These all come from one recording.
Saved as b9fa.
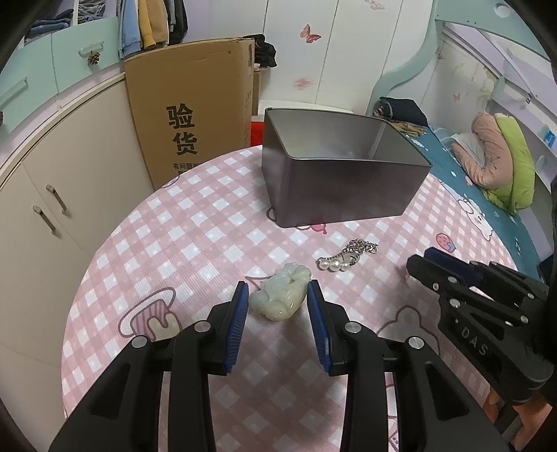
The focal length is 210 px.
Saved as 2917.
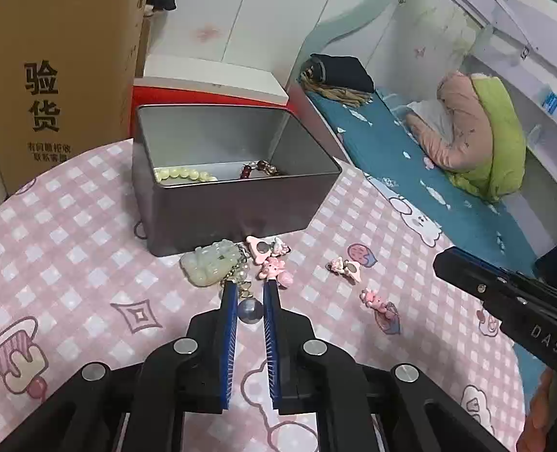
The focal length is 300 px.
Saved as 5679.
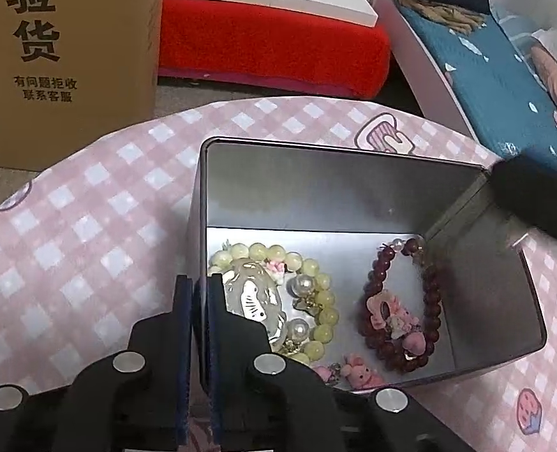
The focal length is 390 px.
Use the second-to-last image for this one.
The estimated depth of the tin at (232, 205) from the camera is 19.7 cm.
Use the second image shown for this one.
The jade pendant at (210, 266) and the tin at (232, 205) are 4.6 cm apart.
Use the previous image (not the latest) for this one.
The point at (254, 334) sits 19.2 cm from the camera.
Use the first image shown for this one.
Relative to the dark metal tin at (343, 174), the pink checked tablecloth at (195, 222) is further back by 3.3 cm.
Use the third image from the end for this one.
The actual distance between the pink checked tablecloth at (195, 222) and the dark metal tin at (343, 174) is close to 12.7 cm.
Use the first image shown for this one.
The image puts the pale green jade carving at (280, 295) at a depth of 12.1 cm.
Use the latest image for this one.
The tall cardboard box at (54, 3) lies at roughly 56.4 cm from the camera.
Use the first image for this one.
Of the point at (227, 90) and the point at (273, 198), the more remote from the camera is the point at (227, 90).
